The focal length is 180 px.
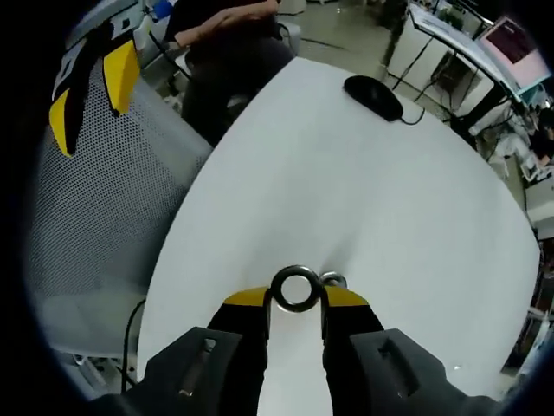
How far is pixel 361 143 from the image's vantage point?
0.240m

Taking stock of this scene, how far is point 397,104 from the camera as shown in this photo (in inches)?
9.08

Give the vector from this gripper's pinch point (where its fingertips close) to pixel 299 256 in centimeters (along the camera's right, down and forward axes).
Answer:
(0.1, 0.2, 8.2)

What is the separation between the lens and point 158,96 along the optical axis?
0.155 m

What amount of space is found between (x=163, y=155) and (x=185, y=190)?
0.069 m

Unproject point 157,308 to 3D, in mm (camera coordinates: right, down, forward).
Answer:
(-206, 159, 196)

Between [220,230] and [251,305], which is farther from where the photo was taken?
[220,230]

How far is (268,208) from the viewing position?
22.4 cm

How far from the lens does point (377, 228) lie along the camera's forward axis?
21.2 centimetres

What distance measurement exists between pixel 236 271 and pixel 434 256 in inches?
10.86

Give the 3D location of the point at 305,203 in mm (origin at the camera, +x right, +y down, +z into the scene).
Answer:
(19, -5, 224)

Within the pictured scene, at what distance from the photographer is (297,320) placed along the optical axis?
0.629 feet

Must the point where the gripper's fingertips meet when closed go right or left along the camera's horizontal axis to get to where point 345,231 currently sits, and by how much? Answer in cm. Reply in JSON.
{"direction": "right", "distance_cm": 5.7}

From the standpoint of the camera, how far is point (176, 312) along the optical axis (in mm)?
195

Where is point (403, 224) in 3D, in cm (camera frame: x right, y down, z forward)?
(15.3, 2.4, 21.2)

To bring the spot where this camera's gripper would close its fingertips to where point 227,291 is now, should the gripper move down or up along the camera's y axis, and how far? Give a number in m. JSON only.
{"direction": "down", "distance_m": 0.051}

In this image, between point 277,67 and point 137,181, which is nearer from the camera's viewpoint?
point 137,181

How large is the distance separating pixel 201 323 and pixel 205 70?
0.842 metres

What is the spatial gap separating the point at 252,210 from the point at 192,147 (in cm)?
12.7

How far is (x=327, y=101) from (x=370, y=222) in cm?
20.0

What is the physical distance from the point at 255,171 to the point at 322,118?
0.130m

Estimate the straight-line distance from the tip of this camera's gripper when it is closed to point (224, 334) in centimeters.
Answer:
8.2

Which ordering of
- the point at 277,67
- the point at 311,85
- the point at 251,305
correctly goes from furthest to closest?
the point at 277,67 → the point at 311,85 → the point at 251,305

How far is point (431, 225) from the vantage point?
0.684ft

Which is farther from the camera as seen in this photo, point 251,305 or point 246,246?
point 246,246

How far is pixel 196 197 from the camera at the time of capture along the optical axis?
0.231 m

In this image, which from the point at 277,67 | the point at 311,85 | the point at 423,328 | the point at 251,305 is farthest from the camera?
the point at 277,67
